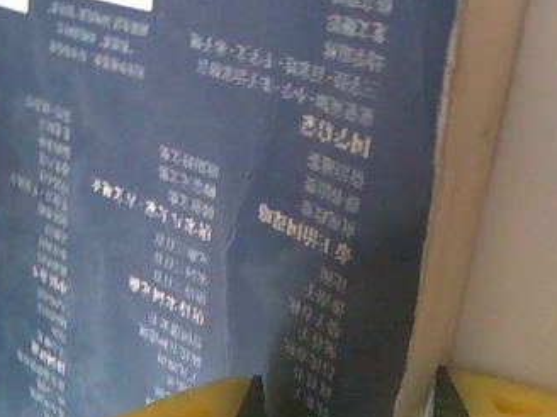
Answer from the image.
1. dist the surface at (401, 238) to the surface at (554, 238)?
About 19 mm, straight-line.
2. Find the depth of the surface at (401, 238).
I'd estimate 75 mm.
3. What distance separates the surface at (525, 146) from the camera?
Approximately 77 mm.
4. How much further from the camera does the surface at (99, 227) appear to be than the surface at (554, 178)?
Approximately 34 mm.
